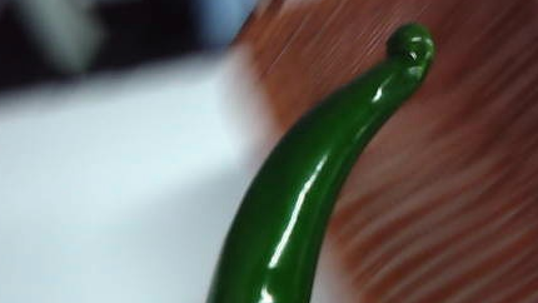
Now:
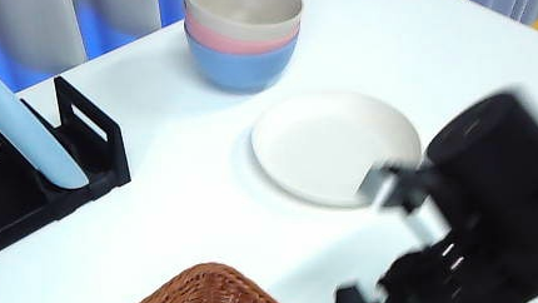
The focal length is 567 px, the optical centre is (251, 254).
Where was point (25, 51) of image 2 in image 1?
out of view
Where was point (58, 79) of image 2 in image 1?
out of view
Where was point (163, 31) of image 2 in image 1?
out of view
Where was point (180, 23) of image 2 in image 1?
out of view
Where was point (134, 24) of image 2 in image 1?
out of view
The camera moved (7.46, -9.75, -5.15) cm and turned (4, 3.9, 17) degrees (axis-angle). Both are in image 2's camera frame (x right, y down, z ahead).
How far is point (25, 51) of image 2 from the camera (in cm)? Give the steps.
In image 1: out of view, so can't triangulate
Depth by eye ≈ 76.1 cm
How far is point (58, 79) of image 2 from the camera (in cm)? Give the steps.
In image 1: out of view, so can't triangulate
Depth by eye ≈ 66.6 cm
